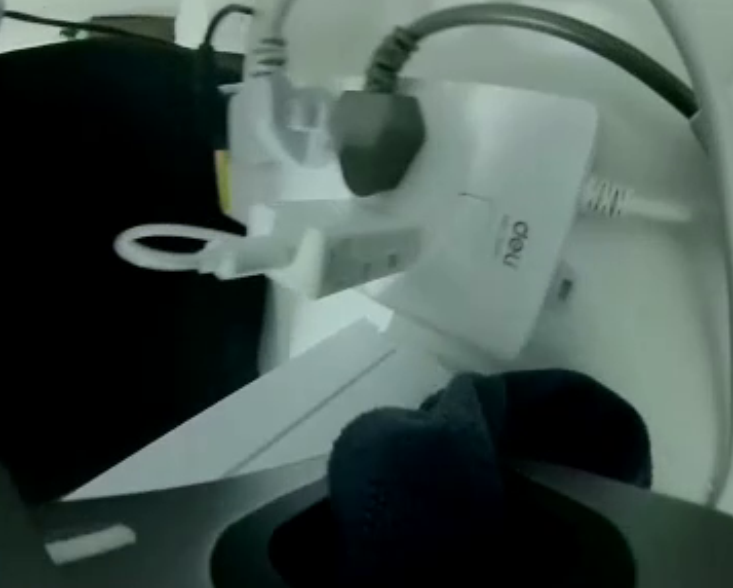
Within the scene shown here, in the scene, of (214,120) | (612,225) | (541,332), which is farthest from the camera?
(214,120)

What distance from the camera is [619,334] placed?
0.323 feet

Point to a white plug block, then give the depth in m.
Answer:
(467,239), 0.102 m

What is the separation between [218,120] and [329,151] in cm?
9.7

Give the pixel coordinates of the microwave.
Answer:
(274, 406)

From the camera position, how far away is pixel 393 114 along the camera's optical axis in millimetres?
94

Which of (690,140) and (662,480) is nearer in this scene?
(690,140)

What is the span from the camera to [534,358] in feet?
0.424

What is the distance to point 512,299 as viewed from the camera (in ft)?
0.320

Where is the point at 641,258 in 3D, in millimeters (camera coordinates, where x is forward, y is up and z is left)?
(85, 14, -100)

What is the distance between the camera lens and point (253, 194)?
0.192m

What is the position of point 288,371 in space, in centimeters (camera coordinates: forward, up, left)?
(14.8, -3.6, 3.8)

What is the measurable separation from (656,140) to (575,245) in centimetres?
4.9

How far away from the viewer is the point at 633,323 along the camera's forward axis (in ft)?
0.306

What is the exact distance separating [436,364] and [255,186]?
0.153 m

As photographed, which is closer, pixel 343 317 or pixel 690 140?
pixel 690 140

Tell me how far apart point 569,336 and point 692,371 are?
0.055 m

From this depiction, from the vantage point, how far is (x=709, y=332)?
2.81 inches

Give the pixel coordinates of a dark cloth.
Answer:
(479, 467)

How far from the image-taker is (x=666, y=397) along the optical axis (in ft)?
0.291
